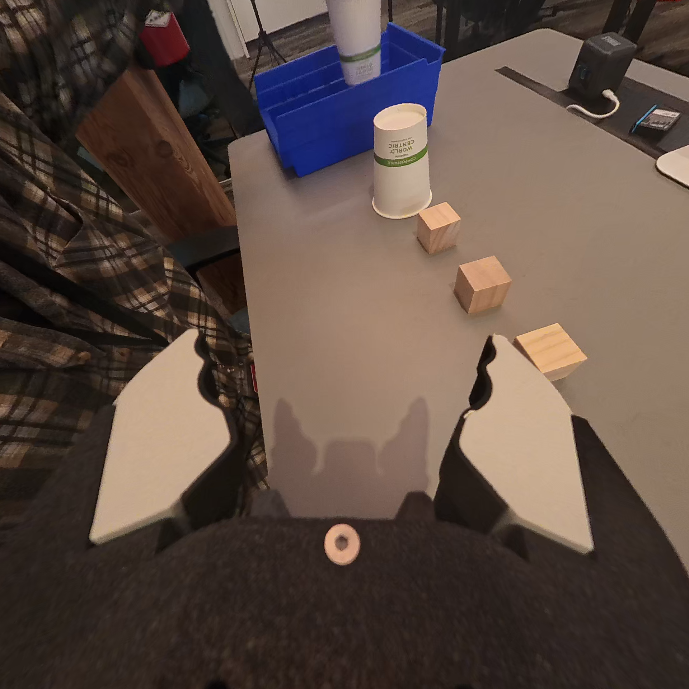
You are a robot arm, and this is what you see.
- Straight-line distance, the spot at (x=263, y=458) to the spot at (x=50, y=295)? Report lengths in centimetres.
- 30.9 centimetres
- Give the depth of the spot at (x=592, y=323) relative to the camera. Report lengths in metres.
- 0.289 metres
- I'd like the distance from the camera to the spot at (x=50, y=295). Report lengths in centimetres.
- 26.8 centimetres
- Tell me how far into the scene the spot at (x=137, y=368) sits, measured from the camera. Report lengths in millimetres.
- 311 millimetres
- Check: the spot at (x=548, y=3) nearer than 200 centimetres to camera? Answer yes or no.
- No
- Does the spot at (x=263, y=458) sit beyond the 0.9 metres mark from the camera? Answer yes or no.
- No
